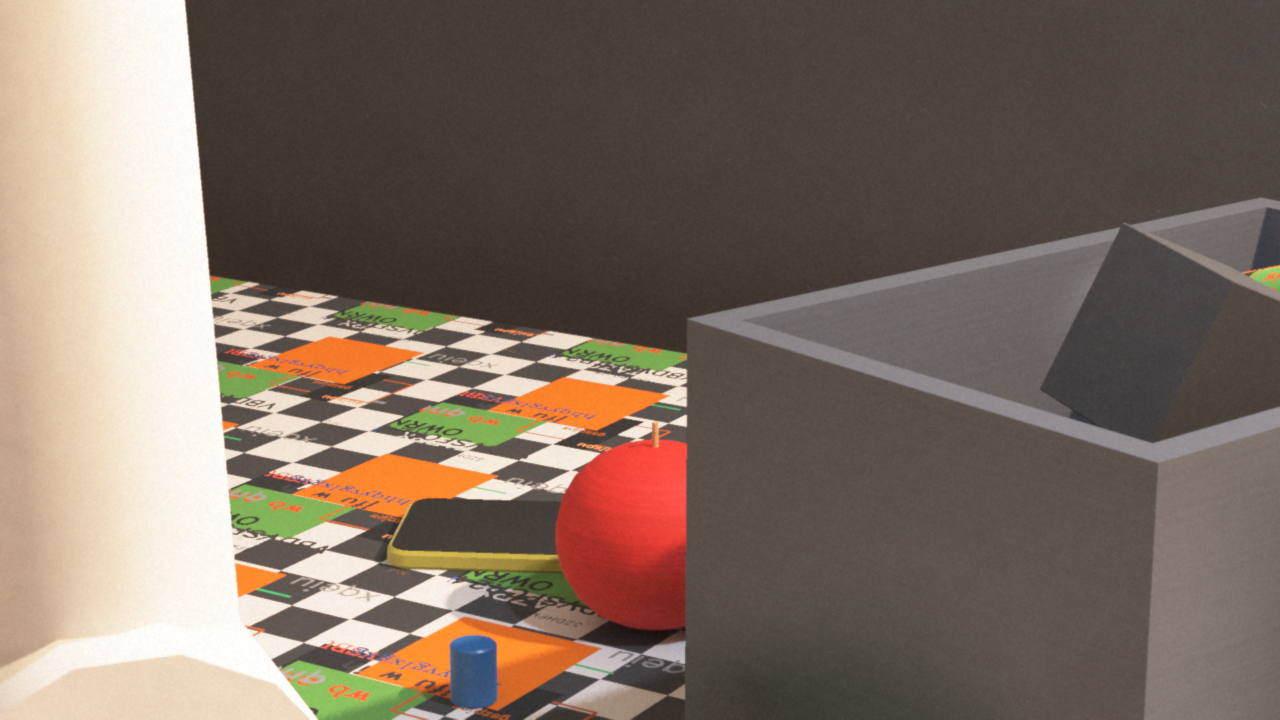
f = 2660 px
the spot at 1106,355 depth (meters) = 0.894
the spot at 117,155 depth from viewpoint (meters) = 0.530
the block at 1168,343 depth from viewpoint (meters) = 0.875
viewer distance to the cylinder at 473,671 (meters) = 0.991
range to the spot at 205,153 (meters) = 1.733
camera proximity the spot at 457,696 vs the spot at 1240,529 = spot at 1240,529
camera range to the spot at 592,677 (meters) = 1.025
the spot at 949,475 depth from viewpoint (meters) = 0.795
